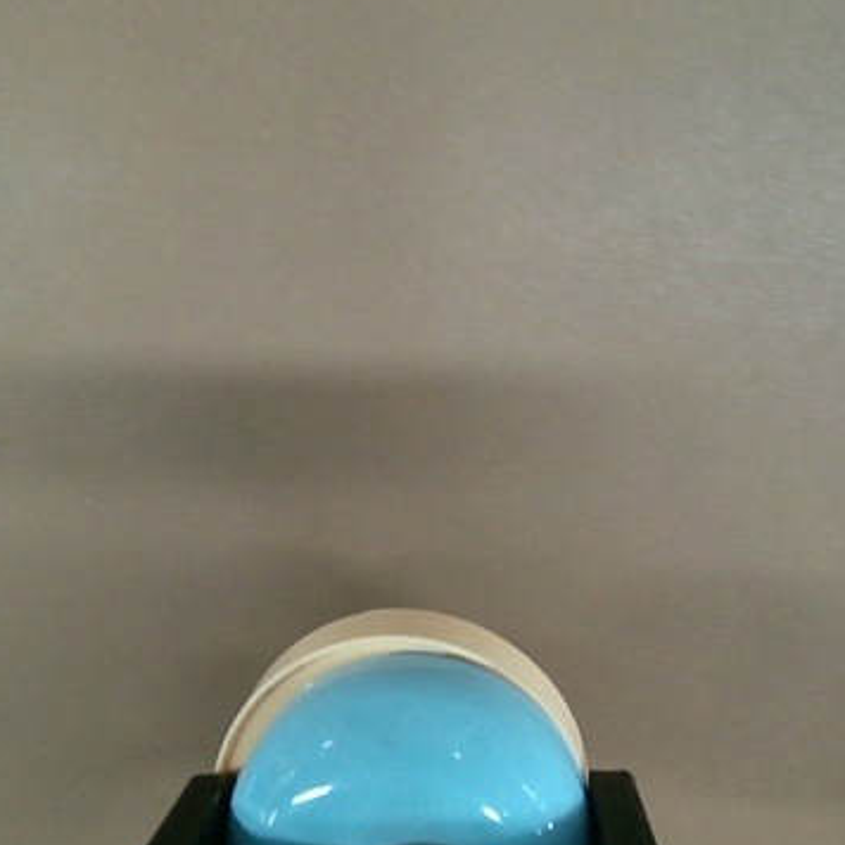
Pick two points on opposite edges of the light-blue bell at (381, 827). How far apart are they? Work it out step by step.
Physical span ≈ 5.1 cm
Edges: (232, 835), (588, 816)
Apparent span = √((588 - 232)² + (835 - 816)²) = 357 px
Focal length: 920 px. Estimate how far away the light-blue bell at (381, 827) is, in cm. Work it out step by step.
Depth = focal length · physical span / apparent span = 920 · 5.1 / 357 = 13.1 cm
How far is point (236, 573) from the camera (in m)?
0.254
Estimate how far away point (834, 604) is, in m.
0.241
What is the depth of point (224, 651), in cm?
25.8
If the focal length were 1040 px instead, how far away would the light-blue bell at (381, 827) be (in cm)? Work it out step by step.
Depth = focal length · physical span / apparent span = 1040 · 5.1 / 357 = 14.9 cm
